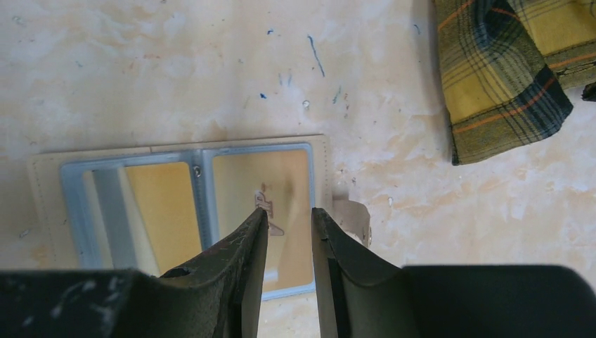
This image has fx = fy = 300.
* **point (21, 252) z-depth:** 16.4 cm
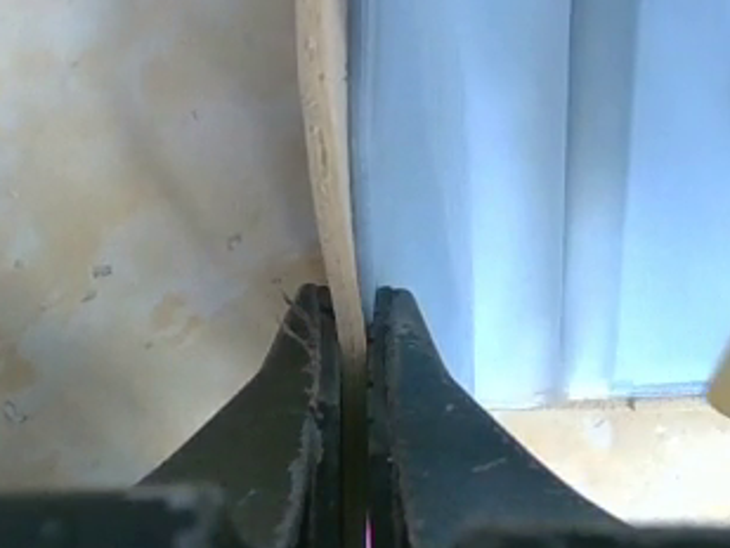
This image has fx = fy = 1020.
* **point (34, 270) z-depth:** 16.6 cm
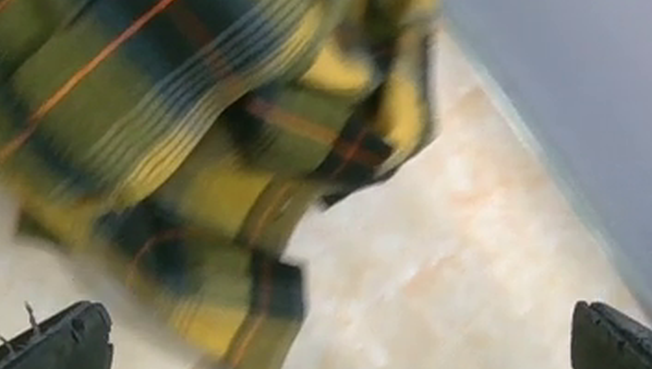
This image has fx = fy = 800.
* **point (202, 358) z-depth:** 37.8 cm
